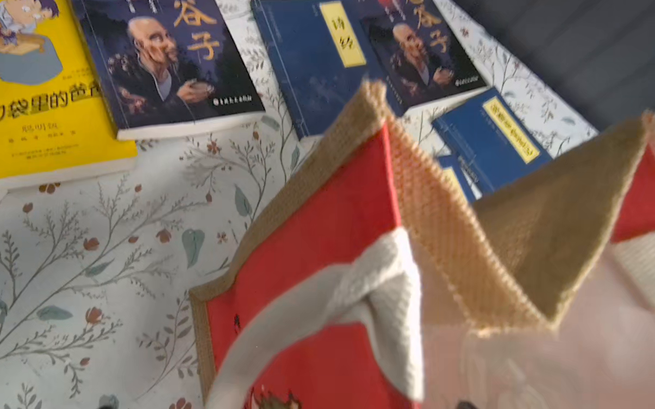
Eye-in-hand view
farther object (pixel (152, 67) | pixel (493, 120)): pixel (493, 120)
pixel (272, 23) vs pixel (91, 172) nearer: pixel (91, 172)
pixel (193, 316) depth estimate (cm): 28.3
distance pixel (193, 316) to pixel (152, 67) (cm): 21.8
pixel (24, 111) z distance from camera (cm): 27.1
dist pixel (493, 120) to pixel (272, 23) (cm): 31.2
pixel (307, 177) camera depth (cm): 12.8
